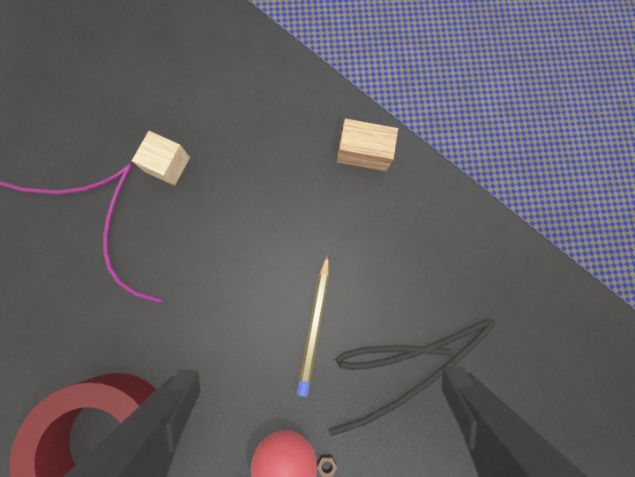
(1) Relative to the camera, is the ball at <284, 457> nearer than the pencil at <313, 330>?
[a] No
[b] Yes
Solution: b
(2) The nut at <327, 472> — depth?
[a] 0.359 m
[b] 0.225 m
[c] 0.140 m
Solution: a
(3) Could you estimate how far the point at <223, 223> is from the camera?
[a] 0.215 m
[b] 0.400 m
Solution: b
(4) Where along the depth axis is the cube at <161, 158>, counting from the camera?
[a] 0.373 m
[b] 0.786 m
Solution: a
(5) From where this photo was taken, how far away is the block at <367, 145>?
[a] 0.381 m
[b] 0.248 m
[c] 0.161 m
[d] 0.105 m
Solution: a
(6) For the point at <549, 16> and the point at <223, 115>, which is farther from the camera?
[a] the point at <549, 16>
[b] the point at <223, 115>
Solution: a
